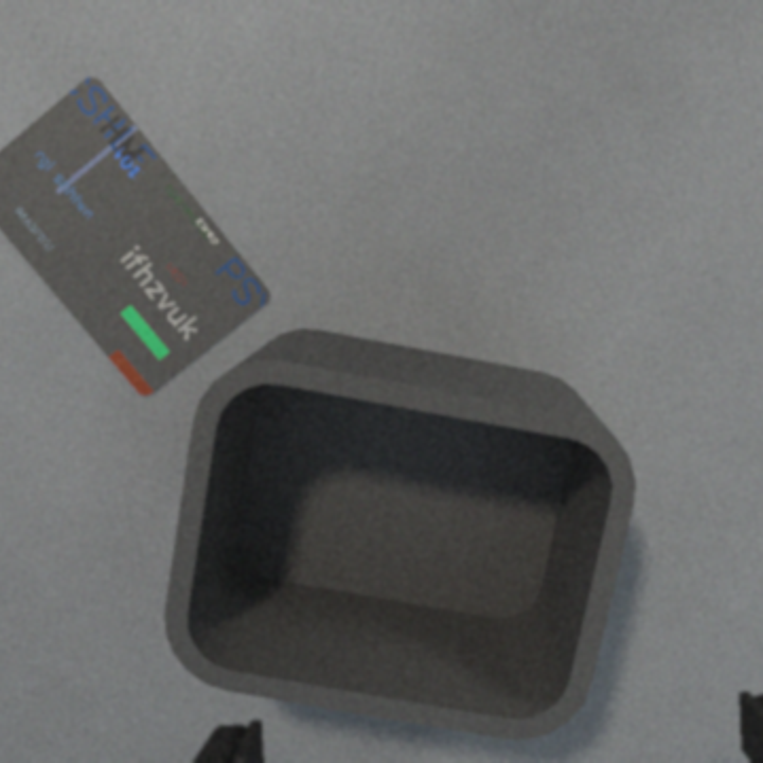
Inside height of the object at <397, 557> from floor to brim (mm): 62 millimeters
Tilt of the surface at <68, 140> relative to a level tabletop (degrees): 0 degrees
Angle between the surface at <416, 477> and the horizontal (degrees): 0 degrees
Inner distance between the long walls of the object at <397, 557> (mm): 77 millimeters
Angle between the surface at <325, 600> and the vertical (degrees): 0 degrees
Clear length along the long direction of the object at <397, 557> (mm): 101 millimeters
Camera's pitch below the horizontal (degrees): 80 degrees
